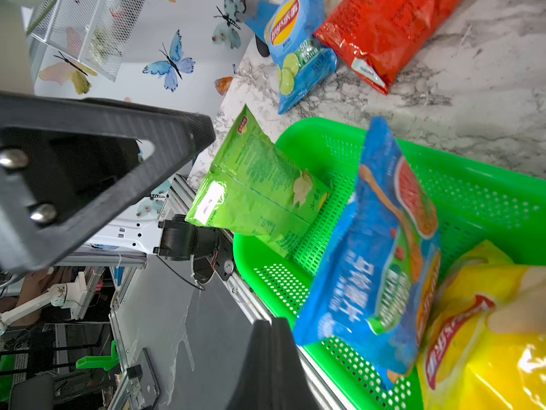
### Quick one: depth of the surface at (192, 80), in cm?
66.4cm.

### Compute the norm of the vector from the surface at (192, 80) to the surface at (330, 181). I need it in cm.
51.7cm.

### Length of the straight line joining the surface at (196, 304) and the surface at (220, 372), in cm?
15.2cm.

### Straight-line distance, the surface at (302, 176) to the surface at (53, 247), in cm?
30.4cm.

